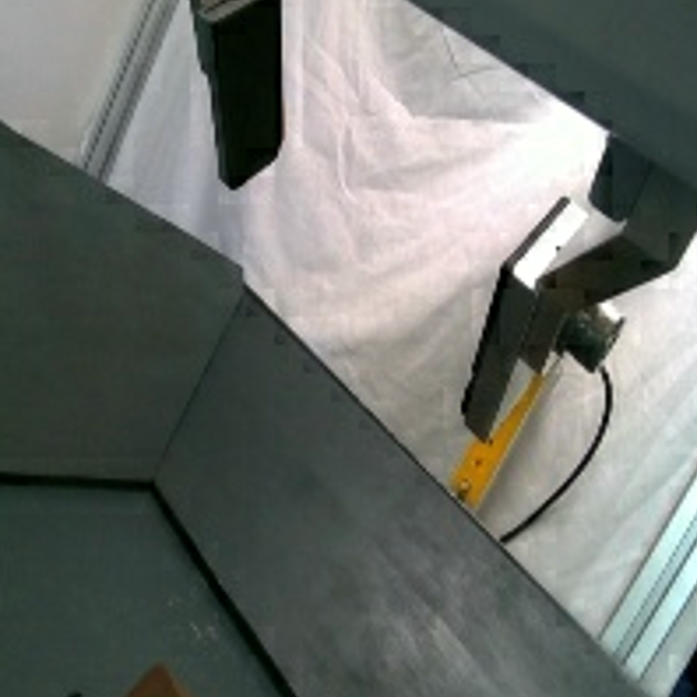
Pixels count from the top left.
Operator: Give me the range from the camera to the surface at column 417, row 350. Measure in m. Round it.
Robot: Roughly 0.63 m.
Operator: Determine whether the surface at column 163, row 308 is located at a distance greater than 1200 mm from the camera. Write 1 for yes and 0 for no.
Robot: 0
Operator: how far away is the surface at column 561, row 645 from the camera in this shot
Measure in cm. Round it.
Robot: It's roughly 44 cm from the lens.
